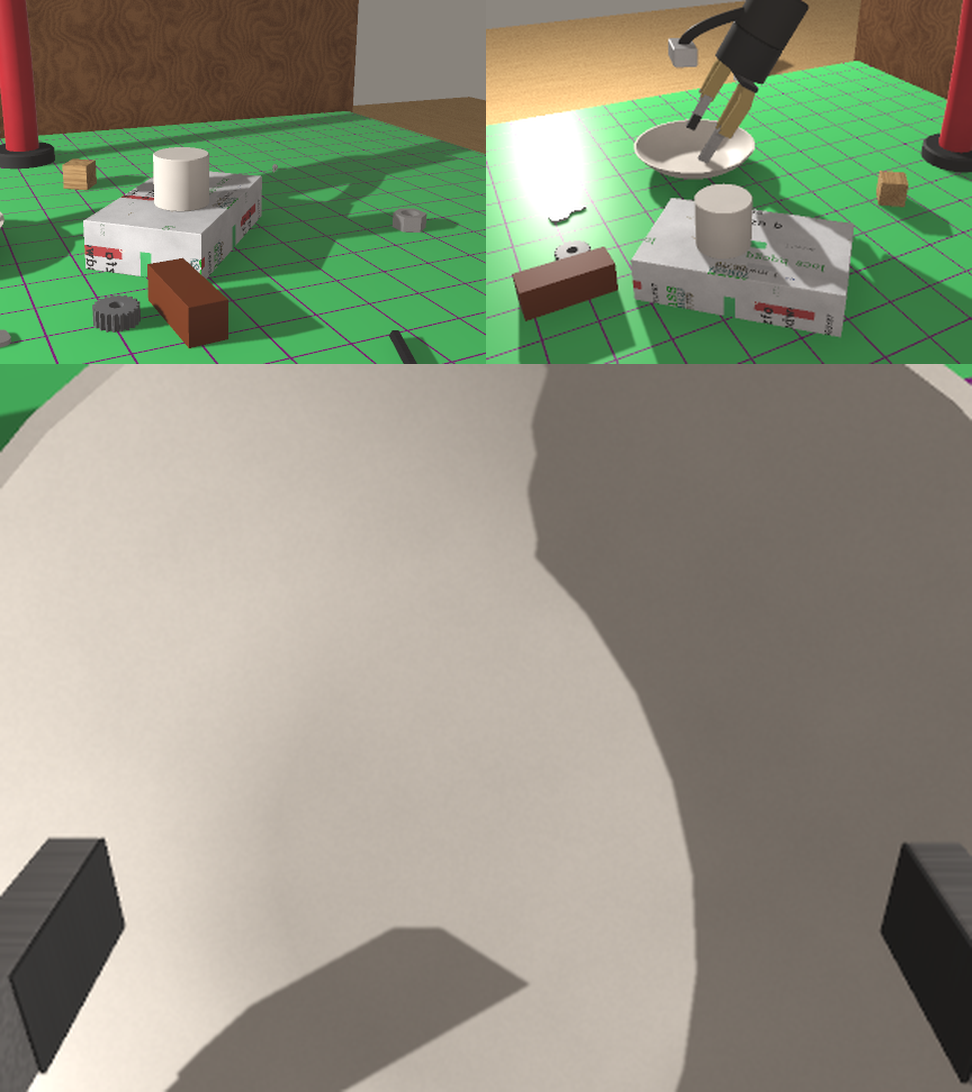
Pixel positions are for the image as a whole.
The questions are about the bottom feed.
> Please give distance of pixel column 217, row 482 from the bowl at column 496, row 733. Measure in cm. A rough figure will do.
5 cm
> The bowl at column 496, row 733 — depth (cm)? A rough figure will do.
14 cm
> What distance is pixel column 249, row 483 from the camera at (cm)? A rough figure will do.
13 cm
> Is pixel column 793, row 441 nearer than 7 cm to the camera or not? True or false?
false
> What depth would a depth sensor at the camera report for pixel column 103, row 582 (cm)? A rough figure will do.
13 cm
